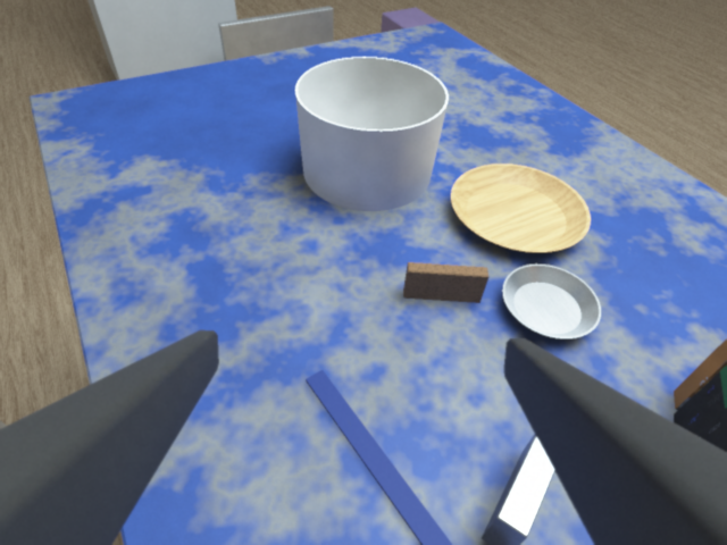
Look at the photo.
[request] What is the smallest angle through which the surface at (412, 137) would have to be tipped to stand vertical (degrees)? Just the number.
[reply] 1
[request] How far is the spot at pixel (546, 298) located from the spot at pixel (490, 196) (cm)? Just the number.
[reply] 13.6
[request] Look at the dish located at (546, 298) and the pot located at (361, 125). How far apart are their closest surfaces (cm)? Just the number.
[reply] 13.1
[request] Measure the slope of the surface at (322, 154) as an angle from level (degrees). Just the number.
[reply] 88
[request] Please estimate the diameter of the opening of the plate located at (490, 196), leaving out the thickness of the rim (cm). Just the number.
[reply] 12.7
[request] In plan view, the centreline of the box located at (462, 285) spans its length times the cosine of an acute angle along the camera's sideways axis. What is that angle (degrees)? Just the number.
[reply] 3
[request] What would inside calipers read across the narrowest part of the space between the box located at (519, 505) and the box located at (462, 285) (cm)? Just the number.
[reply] 12.7
